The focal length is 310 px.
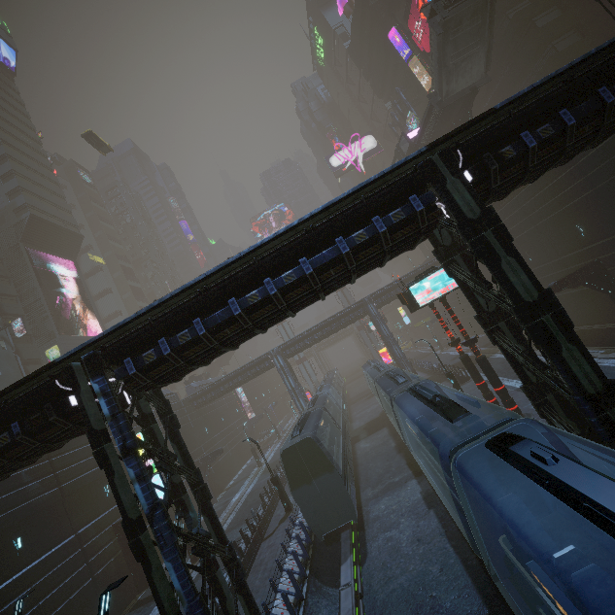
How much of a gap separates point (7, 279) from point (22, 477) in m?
36.4

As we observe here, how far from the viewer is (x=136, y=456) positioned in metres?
10.00

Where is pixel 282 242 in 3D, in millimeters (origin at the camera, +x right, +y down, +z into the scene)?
(-846, -2193, 10463)

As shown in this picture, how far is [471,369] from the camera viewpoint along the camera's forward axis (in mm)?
19585

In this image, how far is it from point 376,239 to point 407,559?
1356 centimetres

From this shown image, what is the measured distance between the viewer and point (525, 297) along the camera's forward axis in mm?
9211

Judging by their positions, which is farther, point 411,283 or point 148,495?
point 411,283

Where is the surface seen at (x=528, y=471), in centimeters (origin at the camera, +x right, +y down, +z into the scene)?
(351, 261, 495)

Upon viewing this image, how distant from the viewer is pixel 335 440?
71.8 ft

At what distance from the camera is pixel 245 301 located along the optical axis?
10.2 meters

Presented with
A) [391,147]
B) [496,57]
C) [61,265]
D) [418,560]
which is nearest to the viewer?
[418,560]

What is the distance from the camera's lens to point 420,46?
39716 millimetres

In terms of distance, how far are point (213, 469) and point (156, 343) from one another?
33195 mm

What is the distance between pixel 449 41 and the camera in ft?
84.5

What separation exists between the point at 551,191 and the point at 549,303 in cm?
1839

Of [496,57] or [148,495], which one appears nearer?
[148,495]

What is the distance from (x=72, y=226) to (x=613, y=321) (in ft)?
228

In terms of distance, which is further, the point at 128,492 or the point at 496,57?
the point at 496,57

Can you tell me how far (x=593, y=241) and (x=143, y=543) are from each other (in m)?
29.7

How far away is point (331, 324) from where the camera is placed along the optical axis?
39876mm

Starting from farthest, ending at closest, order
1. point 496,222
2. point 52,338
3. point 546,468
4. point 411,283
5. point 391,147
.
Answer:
1. point 391,147
2. point 52,338
3. point 411,283
4. point 496,222
5. point 546,468

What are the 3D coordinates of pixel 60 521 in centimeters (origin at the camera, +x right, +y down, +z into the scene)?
(-1576, 1365, 1982)

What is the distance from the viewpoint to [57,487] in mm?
20730
